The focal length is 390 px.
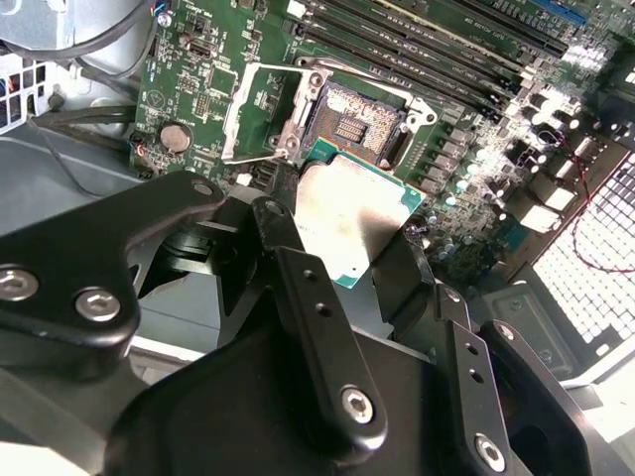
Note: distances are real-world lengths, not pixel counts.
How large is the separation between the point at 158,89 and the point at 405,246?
0.212 meters

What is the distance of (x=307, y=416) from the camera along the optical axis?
0.064m

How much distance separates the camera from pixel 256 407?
0.210 feet

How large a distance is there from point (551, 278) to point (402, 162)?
0.441 feet

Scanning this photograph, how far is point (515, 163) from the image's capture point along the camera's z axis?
28.7 cm

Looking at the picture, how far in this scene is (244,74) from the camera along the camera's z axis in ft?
0.847

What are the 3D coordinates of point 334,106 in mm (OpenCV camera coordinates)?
(13, -88, 266)

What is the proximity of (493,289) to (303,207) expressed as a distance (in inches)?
9.47

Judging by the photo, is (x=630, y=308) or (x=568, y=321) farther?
(x=568, y=321)

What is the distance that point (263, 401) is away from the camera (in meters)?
0.065

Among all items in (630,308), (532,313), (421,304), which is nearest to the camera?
(421,304)

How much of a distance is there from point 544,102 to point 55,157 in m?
0.333

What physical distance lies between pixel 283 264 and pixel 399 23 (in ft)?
0.688

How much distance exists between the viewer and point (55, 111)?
0.285 m

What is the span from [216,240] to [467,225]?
262mm

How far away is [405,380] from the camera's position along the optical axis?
83 millimetres

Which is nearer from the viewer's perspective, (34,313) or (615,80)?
(34,313)

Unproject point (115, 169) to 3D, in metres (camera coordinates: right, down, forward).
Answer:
(-0.151, -0.050, 0.293)

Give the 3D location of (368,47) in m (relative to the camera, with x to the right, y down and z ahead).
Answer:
(0.033, -0.118, 0.245)

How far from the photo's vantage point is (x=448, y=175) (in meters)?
0.296

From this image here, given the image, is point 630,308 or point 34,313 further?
point 630,308

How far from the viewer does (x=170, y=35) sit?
0.805 ft

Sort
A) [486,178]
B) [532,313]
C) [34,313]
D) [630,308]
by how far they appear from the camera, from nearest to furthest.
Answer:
[34,313] → [630,308] → [532,313] → [486,178]
